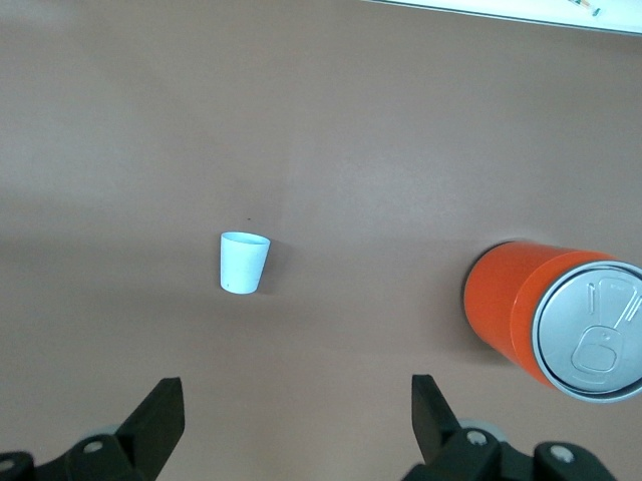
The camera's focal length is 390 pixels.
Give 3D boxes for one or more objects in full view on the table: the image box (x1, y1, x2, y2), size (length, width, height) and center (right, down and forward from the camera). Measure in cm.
- light blue cup: [221, 231, 270, 295]; [9.0, 7.0, 6.8]; [-12.1, 3.4, 61.0] cm

